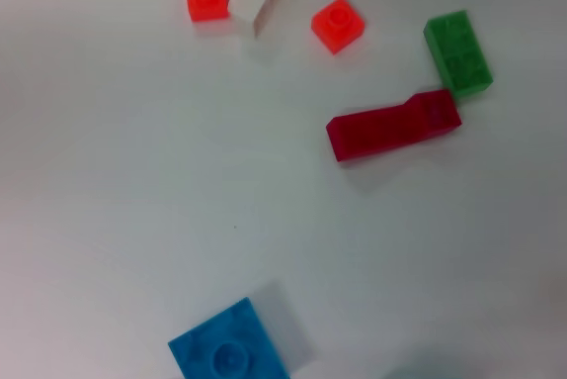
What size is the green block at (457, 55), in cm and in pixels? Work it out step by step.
True size ≈ 3.3 cm
Endpoints: (442, 15), (472, 93)
Size in pixels = sqrt((472 - 442)^2 + (93 - 15)^2) = 84 px
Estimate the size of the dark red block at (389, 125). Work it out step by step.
True size ≈ 4.9 cm
Endpoints: (330, 143), (456, 106)
Size in pixels = sqrt((456 - 330)^2 + (143 - 106)^2) = 131 px
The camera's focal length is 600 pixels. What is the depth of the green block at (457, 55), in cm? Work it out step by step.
Distance = focal length * true size / size in pixels = 600 * 3.3 / 84 = 23.6 cm
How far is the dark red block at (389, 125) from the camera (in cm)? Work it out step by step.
Distance = focal length * true size / size in pixels = 600 * 4.9 / 131 = 22.4 cm
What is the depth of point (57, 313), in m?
0.212
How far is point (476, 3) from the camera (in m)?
0.246
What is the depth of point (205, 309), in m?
0.213
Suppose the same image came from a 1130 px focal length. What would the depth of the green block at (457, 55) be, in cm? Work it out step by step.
Distance = focal length * true size / size in pixels = 1130 * 3.3 / 84 = 44.4 cm
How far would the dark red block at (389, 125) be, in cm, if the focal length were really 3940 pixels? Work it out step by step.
Distance = focal length * true size / size in pixels = 3940 * 4.9 / 131 = 147.4 cm
